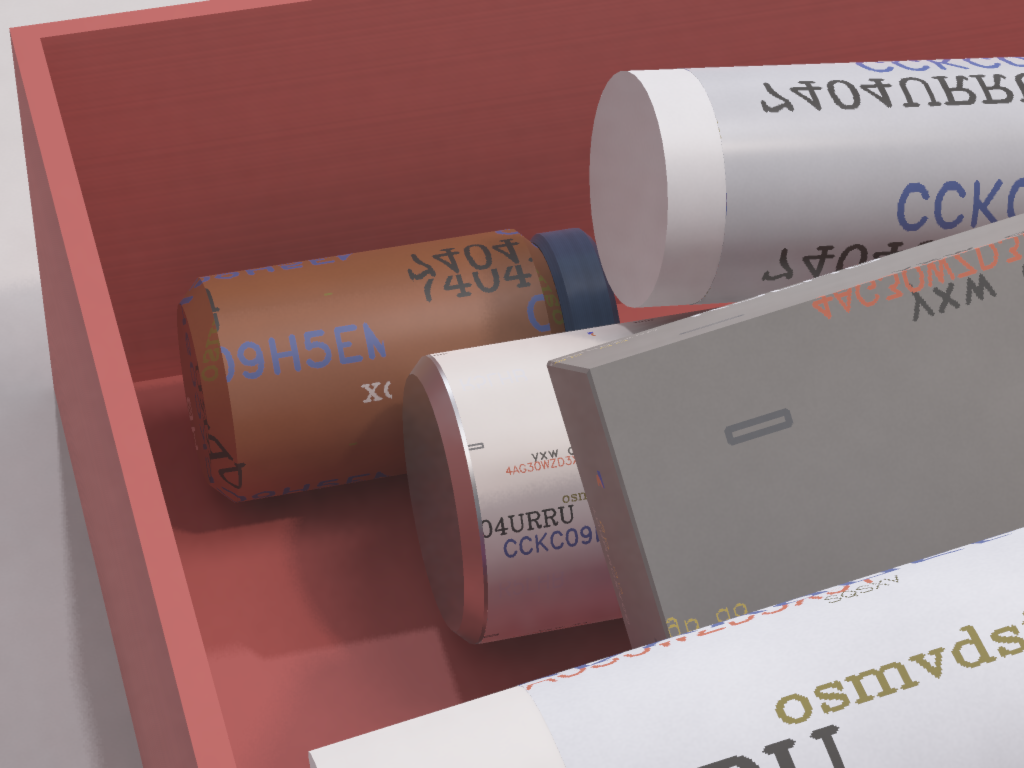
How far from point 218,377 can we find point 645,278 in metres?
0.117

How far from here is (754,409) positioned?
627 millimetres

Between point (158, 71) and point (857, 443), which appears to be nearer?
point (857, 443)

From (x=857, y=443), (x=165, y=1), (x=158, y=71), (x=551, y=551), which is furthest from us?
(x=165, y=1)

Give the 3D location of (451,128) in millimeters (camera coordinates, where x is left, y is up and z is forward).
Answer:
(17, 71, 846)

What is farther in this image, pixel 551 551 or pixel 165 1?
pixel 165 1

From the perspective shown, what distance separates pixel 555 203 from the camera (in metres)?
0.871

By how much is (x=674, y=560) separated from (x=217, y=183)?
0.257 meters

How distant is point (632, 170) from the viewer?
2.485ft

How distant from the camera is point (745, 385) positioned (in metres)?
0.626

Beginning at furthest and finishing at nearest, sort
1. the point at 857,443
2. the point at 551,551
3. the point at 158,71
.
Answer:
the point at 158,71 > the point at 551,551 > the point at 857,443

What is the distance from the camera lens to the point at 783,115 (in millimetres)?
747

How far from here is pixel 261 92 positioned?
2.701 feet

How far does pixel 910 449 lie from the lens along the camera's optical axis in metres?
0.631

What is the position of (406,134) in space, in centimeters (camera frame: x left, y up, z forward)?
(2.9, 6.9, 84.4)

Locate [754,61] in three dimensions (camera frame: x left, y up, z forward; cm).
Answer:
(-6.8, 9.1, 85.9)

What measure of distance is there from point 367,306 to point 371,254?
2.3cm

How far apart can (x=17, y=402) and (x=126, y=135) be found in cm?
9.4

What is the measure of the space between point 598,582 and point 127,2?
374mm

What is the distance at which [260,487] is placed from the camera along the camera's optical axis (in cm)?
80.6

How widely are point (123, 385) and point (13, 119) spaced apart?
1.068 feet

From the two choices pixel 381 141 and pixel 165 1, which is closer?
pixel 381 141

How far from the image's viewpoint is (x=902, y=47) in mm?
870
